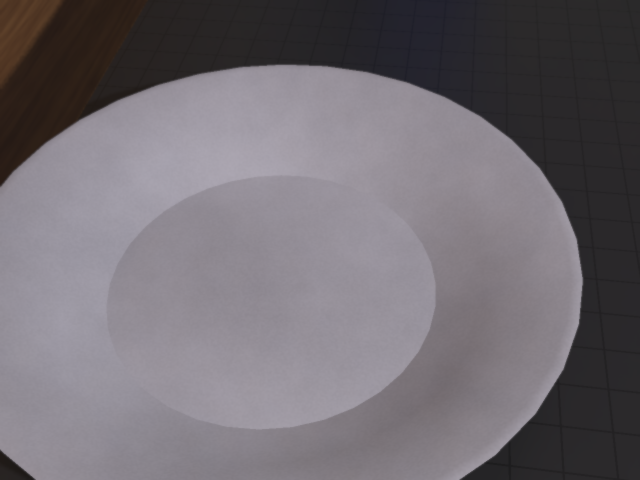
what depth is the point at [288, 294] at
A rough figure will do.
About 10 inches
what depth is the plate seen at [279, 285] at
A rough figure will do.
About 10 inches
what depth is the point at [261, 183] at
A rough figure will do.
About 11 inches
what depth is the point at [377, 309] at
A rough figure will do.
About 9 inches
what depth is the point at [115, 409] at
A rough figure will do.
About 8 inches
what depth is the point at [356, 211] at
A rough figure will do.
About 10 inches
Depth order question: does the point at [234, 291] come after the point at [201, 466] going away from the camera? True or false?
True
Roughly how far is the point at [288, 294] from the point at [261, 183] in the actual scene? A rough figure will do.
About 2 inches
